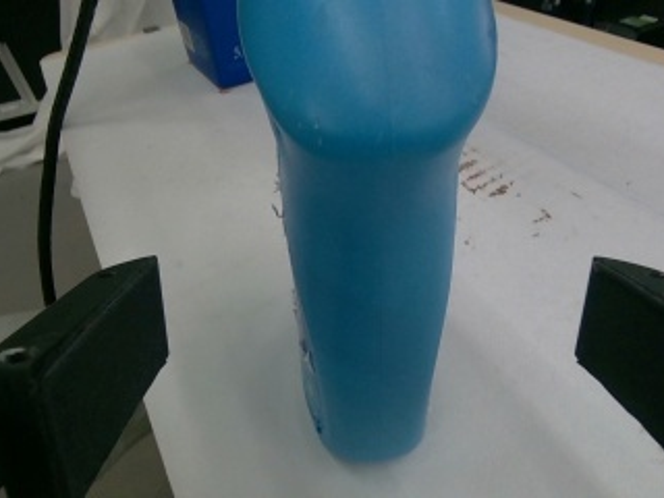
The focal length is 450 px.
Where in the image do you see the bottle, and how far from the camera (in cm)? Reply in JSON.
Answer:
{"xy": [372, 260], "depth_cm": 9.9}

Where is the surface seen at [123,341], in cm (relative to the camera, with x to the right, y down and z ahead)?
(-3.6, 1.6, 7.7)

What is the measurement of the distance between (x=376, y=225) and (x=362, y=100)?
0.03 meters

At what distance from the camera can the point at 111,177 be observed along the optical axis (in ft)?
1.10

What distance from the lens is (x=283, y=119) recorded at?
0.08 metres

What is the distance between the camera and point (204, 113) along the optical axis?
399 mm

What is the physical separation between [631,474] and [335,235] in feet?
0.52

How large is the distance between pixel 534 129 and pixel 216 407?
30.3cm

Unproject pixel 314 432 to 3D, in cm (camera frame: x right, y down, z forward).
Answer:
(-0.7, 7.6, 18.7)

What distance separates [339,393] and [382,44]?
10.0 cm

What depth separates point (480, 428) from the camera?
0.605 ft

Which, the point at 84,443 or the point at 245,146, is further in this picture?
the point at 245,146

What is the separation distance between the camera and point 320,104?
3.00 inches

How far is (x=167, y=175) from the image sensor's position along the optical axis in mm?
332

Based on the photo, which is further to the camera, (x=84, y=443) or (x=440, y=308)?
(x=440, y=308)

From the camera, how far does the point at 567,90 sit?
393 millimetres

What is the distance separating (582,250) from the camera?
0.25 meters

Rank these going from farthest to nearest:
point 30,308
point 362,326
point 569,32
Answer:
point 30,308, point 569,32, point 362,326
